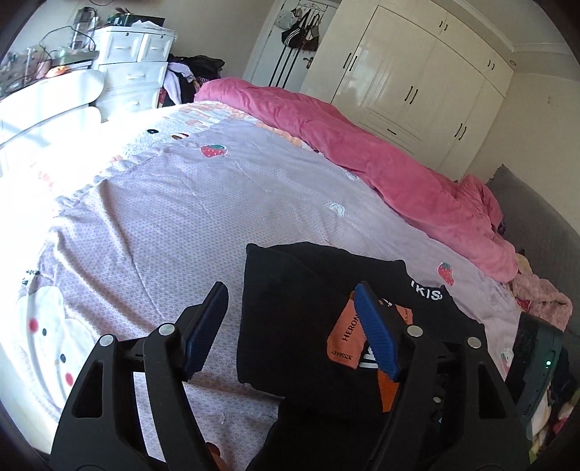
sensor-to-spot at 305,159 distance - 0.540 metres.
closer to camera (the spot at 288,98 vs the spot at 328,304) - The spot at 328,304.
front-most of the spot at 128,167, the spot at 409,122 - The spot at 128,167.
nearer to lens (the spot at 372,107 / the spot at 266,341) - The spot at 266,341.
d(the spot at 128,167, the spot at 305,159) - 0.404 metres.
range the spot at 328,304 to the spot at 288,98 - 1.218 metres.
